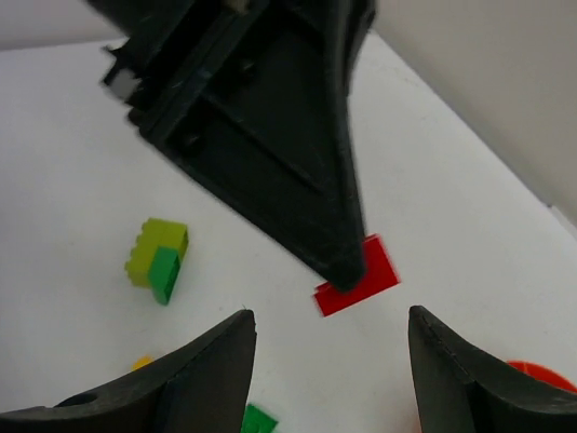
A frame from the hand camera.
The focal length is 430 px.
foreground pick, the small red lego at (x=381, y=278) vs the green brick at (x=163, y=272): The small red lego.
